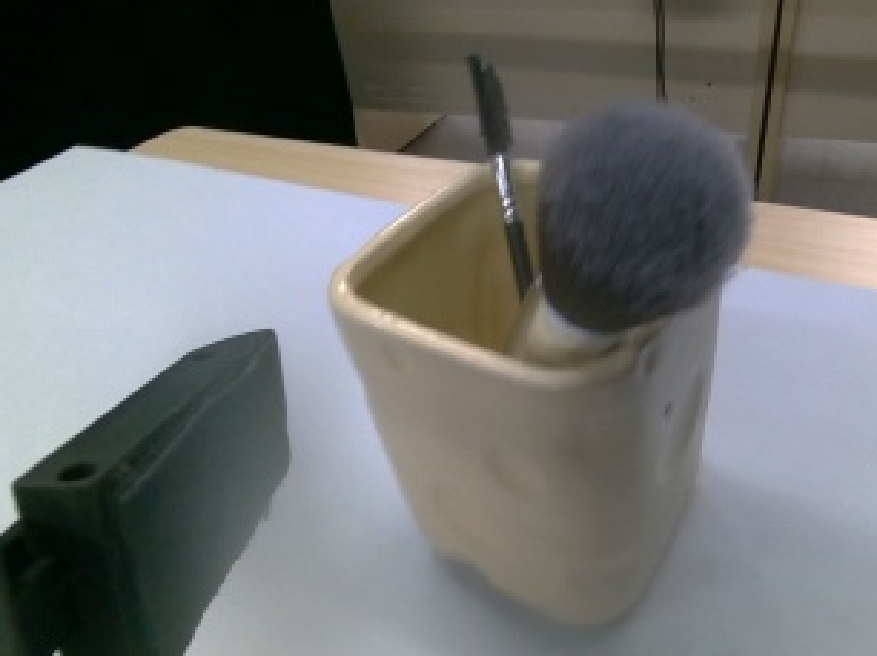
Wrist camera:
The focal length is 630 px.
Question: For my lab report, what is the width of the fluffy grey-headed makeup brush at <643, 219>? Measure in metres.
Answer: About 0.029 m across.

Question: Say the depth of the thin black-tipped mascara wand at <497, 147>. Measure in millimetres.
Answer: It's 187 mm away.

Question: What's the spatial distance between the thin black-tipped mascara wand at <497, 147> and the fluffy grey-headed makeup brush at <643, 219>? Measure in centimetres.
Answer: They're about 11.0 cm apart.

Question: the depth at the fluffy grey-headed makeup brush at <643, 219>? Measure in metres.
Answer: Roughly 0.087 m.

